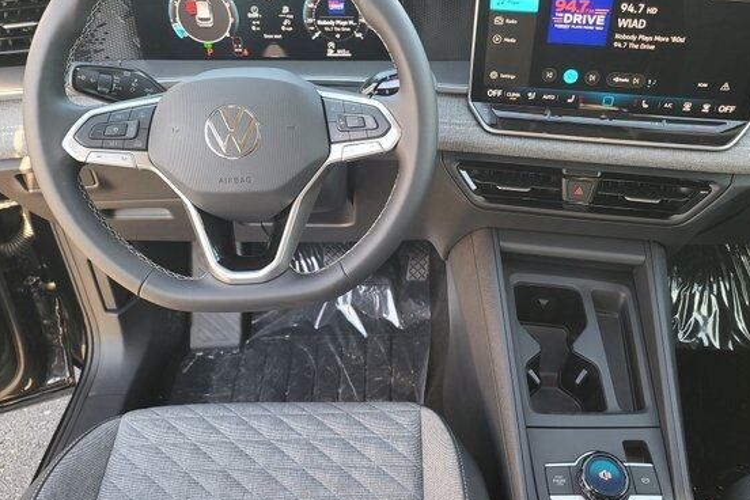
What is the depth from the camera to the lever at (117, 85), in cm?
62.2
